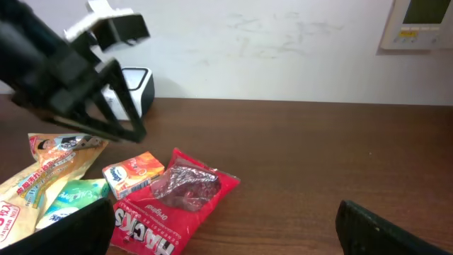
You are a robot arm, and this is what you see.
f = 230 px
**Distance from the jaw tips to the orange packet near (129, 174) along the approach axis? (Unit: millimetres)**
191

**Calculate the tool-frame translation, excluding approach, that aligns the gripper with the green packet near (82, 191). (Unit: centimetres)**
18.2 left, then 12.5 down

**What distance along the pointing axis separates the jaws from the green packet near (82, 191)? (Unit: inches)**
6.2

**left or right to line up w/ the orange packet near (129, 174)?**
left

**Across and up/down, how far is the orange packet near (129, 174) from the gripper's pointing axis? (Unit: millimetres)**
134 left, then 123 down

